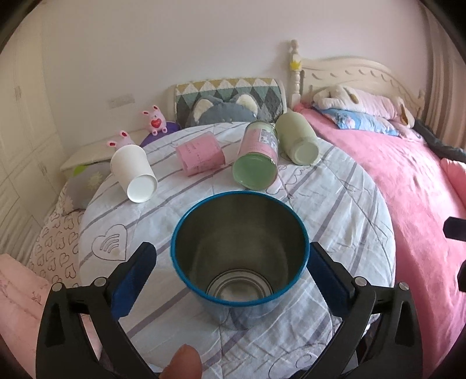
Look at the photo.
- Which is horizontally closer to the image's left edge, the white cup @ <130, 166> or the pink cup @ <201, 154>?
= the white cup
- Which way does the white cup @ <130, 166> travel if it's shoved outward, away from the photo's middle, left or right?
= left
